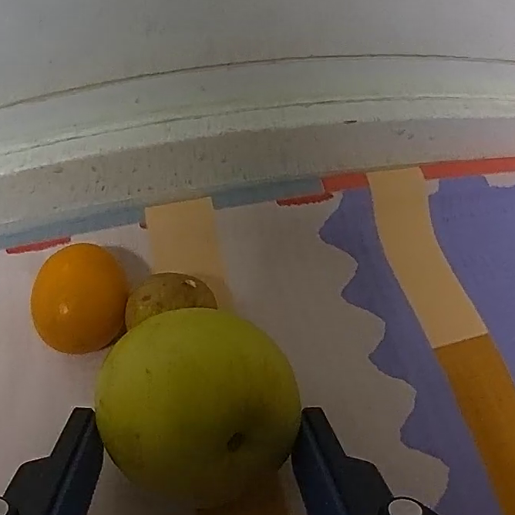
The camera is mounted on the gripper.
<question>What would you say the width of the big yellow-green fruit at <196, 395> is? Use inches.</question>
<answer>roughly 1.8 inches</answer>
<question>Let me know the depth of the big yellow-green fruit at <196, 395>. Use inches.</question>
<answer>About 3.7 inches from the camera.</answer>
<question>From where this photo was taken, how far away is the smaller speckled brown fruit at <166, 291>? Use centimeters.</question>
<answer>14.1 centimeters or so.</answer>
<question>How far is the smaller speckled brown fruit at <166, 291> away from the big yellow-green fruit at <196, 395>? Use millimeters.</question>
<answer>Best guess: 52 millimeters.</answer>
